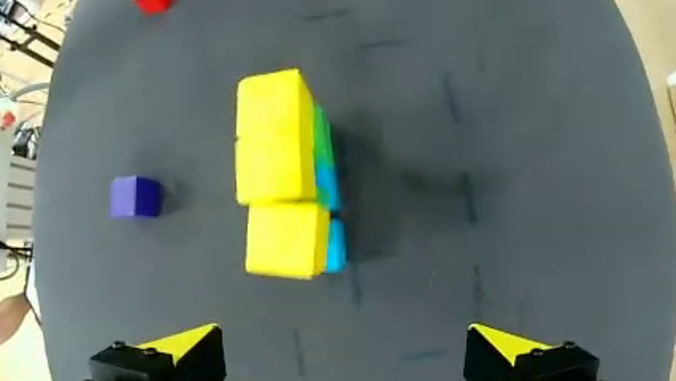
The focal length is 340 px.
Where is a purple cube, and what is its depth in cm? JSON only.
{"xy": [135, 196], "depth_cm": 21.4}
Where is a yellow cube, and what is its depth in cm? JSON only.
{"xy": [288, 232], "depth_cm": 14.0}
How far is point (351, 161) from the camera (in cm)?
23.0
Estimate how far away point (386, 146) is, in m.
0.228
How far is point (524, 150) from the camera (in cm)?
21.8
